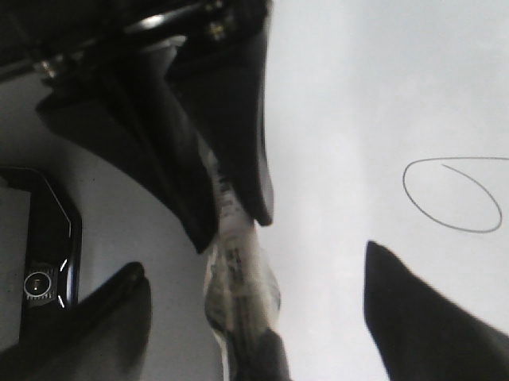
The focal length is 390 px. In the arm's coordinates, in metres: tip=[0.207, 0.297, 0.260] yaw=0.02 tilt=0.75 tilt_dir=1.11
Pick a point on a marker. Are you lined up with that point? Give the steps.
Marker: pixel (235, 279)
Going straight down, the gripper lands at: (241, 290)
Gap right in the image ≈ -0.003 m
Gap up in the image ≈ 0.004 m
Image right, in the arm's axes = (cos(yaw), sin(yaw)) = (cos(0.02), sin(0.02)) = (1.000, 0.020)
Image up, in the arm's axes = (-sin(yaw), cos(yaw)) = (-0.020, 1.000)
Move = gap right × image right + gap up × image up = -0.003 × (1.000, 0.020) + 0.004 × (-0.020, 1.000) = (-0.003, 0.004) m
Target = tip + move = (0.207, 0.297) + (-0.003, 0.004) = (0.204, 0.301) m
Length of the move = √((-0.003)² + 0.004²) = 0.005 m
Lined up (within 0.02 m)? 0.005 < 0.02, so yes
